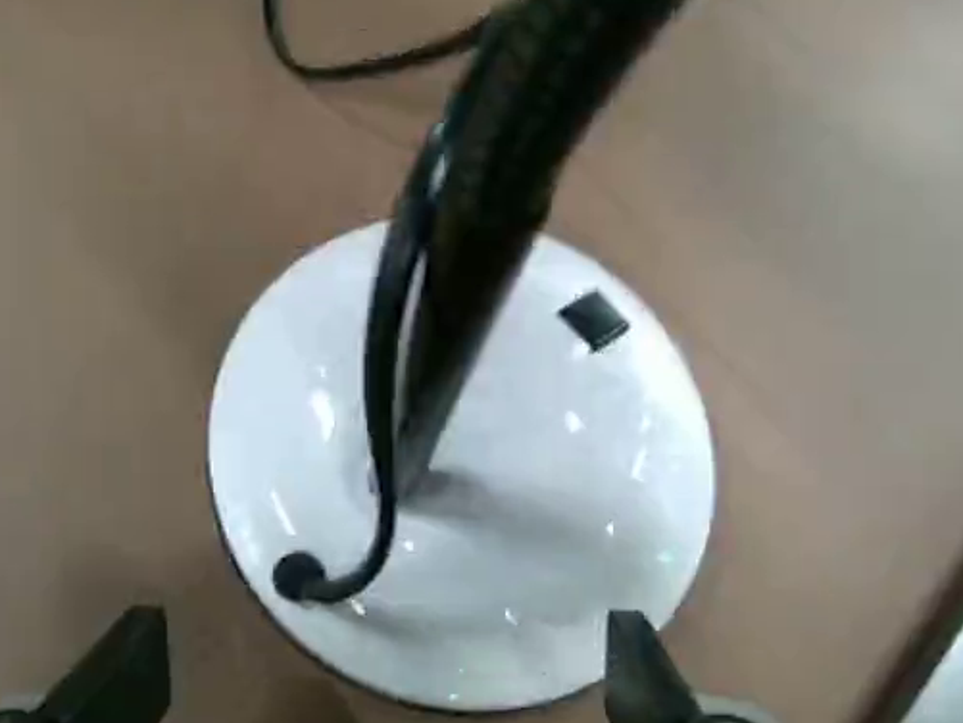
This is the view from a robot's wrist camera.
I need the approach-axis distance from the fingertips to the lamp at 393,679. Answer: 1.7 centimetres
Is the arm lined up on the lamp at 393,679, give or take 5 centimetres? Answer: Yep
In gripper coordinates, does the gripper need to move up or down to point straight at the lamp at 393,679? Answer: Down
